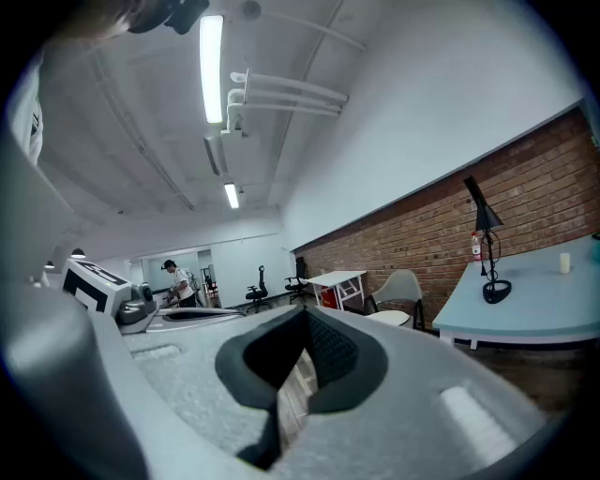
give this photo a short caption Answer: wide-angle gripper view of a workspace
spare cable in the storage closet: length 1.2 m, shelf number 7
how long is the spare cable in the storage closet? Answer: the spare cable is listed as 1.2 m long.
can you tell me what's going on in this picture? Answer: it's a fisheye view from a gripper or robot wrist in a white-ceilinged room with desks, chairs, a black lamp and someone standing in the background.
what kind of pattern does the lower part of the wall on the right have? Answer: it has a reddish-brown brick pattern with lighter mortar lines.
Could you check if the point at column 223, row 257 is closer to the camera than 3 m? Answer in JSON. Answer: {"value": false}
